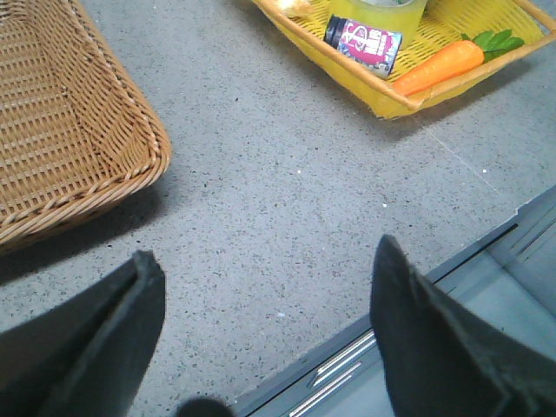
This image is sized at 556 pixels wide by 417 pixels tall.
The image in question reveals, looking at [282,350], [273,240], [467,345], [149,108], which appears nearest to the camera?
[467,345]

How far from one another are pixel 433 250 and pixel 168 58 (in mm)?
332

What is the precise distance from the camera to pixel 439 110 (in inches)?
18.25

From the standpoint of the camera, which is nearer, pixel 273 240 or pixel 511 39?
pixel 273 240

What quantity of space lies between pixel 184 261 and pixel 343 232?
0.13 meters

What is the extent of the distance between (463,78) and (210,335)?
0.32 m

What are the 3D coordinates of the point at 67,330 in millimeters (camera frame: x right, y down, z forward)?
(-36, 24, 73)

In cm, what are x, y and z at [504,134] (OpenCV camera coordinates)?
(23.7, -5.8, 45.2)

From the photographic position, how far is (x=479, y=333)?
77 millimetres

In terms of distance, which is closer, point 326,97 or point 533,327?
point 326,97

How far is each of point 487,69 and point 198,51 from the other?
300 mm

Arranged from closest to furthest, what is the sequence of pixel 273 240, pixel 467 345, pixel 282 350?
pixel 467 345, pixel 282 350, pixel 273 240

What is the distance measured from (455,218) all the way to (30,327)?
1.169 feet

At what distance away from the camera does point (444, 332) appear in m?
0.08

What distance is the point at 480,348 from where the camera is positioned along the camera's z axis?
0.07 m

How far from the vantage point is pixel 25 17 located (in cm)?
44.6

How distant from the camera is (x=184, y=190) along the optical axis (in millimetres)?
354

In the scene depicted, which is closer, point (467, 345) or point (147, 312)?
point (467, 345)

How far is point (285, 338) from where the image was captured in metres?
0.29

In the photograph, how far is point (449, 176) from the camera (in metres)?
0.40

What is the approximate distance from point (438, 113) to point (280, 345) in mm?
307

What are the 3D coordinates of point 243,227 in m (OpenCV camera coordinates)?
(-0.028, 0.030, 0.339)

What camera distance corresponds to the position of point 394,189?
1.259 ft
